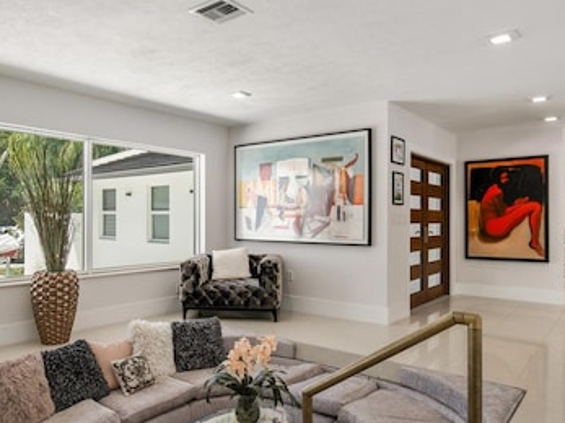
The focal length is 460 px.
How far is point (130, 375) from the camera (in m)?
3.344
